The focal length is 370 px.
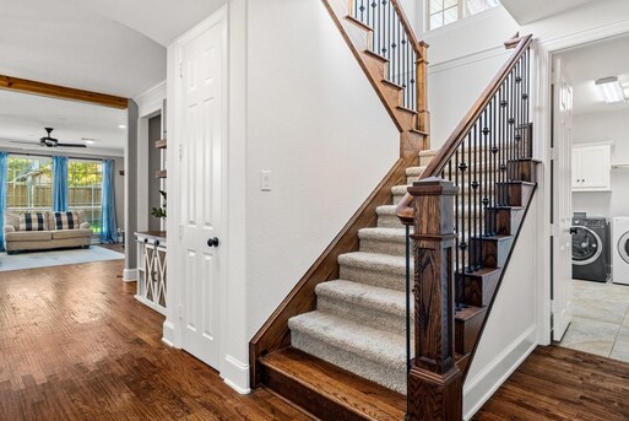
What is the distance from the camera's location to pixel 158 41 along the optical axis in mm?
2937

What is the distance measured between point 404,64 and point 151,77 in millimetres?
2873

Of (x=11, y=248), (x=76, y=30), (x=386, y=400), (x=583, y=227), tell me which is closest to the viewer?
(x=386, y=400)

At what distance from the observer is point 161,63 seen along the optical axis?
3.90 meters

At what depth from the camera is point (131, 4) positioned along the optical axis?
94.7 inches

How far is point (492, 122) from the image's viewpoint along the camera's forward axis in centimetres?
230

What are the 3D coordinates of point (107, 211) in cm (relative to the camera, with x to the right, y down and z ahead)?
(-574, 3, 1042)

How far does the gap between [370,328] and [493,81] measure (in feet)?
5.69

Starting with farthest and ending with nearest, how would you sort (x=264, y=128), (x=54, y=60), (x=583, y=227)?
(x=583, y=227)
(x=54, y=60)
(x=264, y=128)

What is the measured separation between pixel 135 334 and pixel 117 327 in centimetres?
31

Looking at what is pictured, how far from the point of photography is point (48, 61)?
12.8 feet

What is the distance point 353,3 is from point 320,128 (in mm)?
1239

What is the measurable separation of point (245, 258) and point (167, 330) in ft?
4.19

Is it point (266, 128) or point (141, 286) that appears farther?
point (141, 286)

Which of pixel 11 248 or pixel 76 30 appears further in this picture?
pixel 11 248

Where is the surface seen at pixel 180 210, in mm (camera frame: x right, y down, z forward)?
(-1011, -2, 2831)

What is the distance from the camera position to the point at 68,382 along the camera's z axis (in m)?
2.35

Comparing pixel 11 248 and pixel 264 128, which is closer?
pixel 264 128

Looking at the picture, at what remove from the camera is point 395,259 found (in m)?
2.52

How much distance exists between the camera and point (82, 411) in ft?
6.64

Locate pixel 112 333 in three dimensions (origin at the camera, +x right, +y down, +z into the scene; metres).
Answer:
(-1.71, 1.04, 3.20)

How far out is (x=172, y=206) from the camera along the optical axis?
291 cm

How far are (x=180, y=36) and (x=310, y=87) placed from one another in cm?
113
